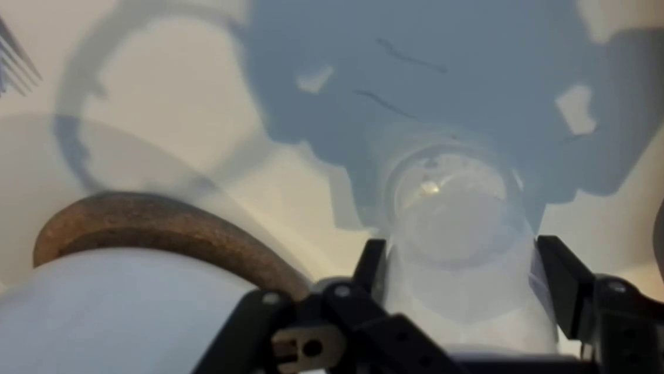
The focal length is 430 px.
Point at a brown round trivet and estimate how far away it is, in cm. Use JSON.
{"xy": [159, 218], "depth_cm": 20.9}
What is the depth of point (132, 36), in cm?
17.1
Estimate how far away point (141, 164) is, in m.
0.206
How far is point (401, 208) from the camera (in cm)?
18.5
